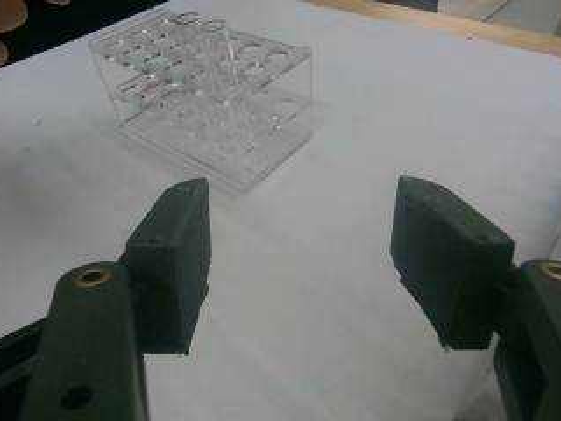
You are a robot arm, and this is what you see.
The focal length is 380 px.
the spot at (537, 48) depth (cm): 42.5
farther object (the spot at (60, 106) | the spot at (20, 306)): spot at (60, 106)
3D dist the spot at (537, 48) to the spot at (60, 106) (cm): 51.1
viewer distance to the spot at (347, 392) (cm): 17.5
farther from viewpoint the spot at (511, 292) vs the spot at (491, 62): spot at (491, 62)
